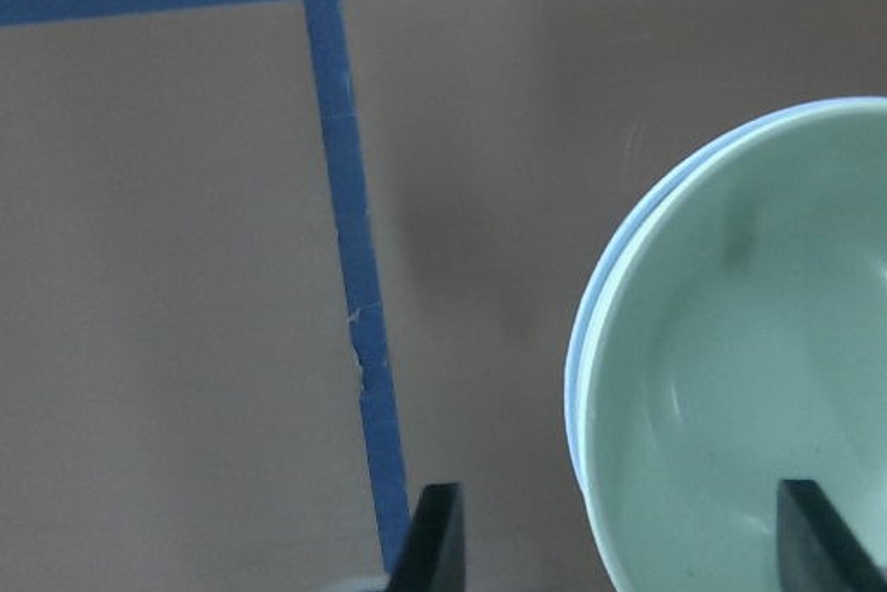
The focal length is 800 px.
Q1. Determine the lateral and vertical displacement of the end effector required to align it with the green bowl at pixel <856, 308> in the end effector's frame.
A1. 7.4 centimetres right and 2.8 centimetres up

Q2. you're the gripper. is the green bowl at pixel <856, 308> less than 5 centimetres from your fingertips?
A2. No

